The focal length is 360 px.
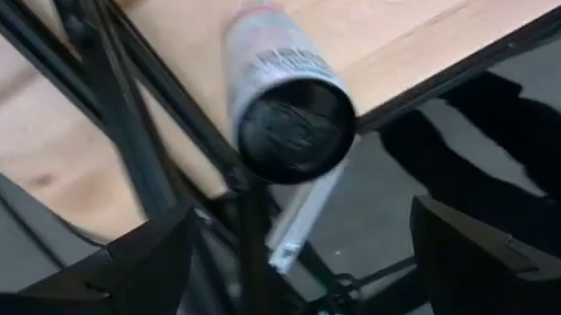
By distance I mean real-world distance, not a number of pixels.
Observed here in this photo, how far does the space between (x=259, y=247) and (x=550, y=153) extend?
0.677 metres

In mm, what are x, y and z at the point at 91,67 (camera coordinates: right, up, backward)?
(-108, 51, -197)

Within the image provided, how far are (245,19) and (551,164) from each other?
2.318 feet

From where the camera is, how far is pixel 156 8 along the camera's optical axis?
0.261 meters

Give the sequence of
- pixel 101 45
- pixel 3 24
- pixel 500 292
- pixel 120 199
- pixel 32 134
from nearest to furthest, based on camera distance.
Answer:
1. pixel 500 292
2. pixel 101 45
3. pixel 3 24
4. pixel 32 134
5. pixel 120 199

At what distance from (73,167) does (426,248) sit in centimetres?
31.1

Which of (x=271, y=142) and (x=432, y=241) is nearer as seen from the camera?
(x=432, y=241)

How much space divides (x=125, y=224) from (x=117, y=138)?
0.199 m

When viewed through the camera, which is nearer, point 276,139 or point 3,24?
point 276,139

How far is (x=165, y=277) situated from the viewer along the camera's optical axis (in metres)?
0.081

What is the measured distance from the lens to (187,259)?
97 millimetres

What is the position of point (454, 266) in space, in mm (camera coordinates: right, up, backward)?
(40, -25, -85)

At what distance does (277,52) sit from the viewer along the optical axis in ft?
0.528

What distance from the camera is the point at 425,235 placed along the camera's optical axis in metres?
0.096

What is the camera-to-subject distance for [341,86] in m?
0.155

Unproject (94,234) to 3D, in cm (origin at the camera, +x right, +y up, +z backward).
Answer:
(-19.7, -8.2, -36.5)

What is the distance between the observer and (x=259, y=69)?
0.154 m

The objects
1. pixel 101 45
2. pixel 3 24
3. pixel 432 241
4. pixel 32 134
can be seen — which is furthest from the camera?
pixel 32 134

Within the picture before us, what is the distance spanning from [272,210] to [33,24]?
0.752 feet

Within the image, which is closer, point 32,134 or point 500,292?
point 500,292

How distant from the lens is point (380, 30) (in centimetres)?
30.7

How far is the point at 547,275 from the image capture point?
63mm

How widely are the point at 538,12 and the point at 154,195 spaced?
35.7 cm
